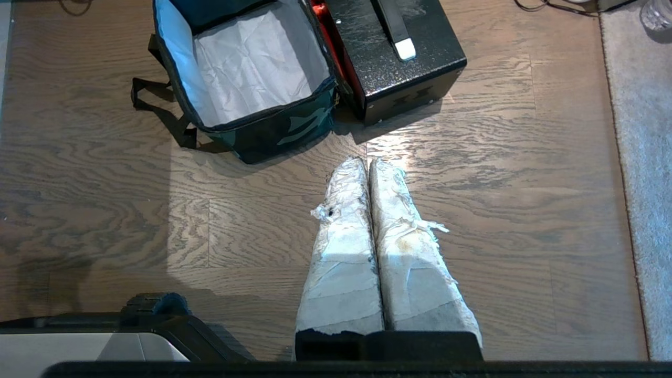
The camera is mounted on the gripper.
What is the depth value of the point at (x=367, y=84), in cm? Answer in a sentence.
Relative to the camera, the point at (x=367, y=84) sits at a depth of 50.8 centimetres.
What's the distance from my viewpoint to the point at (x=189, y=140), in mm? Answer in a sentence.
Measured from the camera, the point at (x=189, y=140) is 636 millimetres away.
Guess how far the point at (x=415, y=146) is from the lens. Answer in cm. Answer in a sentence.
The point at (x=415, y=146) has a depth from the camera of 62.0 centimetres.
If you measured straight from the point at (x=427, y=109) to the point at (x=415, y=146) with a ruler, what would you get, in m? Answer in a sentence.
A straight line from the point at (x=427, y=109) to the point at (x=415, y=146) would be 0.075 metres long.
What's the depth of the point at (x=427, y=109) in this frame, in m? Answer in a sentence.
The point at (x=427, y=109) sits 0.628 metres from the camera.
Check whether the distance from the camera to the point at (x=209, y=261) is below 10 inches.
No.
